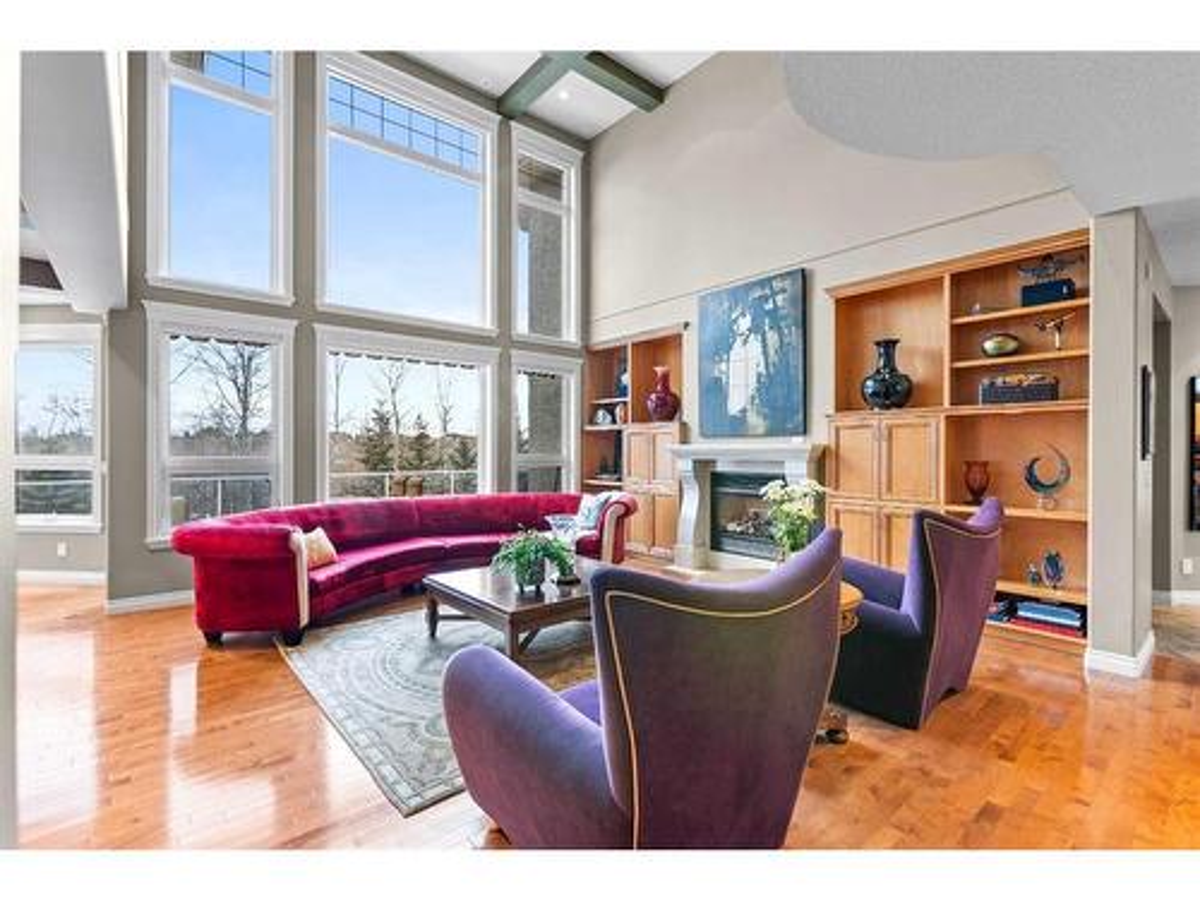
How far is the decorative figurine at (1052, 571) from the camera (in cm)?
368.4
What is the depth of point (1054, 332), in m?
3.69
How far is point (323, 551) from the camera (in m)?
4.00
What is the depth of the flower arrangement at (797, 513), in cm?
255.7
